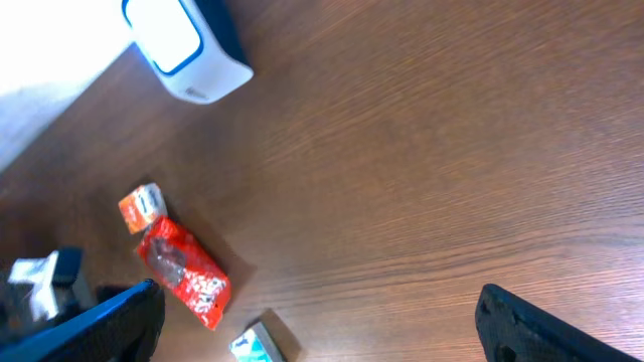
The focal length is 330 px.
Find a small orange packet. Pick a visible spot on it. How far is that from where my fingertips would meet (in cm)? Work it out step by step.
Where the fingertips would meet: at (318, 300), depth ≈ 9.5 cm
Small orange packet: at (142, 204), depth ≈ 46.9 cm
Ahead = object depth - fingertip depth = 46.9 - 9.5 = 37.4 cm
Right of the fingertips ≈ -25.5 cm
Down from the fingertips ≈ 0.0 cm
Total distance = sqrt(ahead^2 + right^2 + down^2) = sqrt(37.4^2 + (-25.5)^2 + 0.0^2) = 45.3 cm
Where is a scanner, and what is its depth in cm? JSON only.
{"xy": [186, 41], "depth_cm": 33.0}
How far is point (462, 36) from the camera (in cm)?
28.0
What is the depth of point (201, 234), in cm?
46.1
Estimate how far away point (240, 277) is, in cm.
43.9
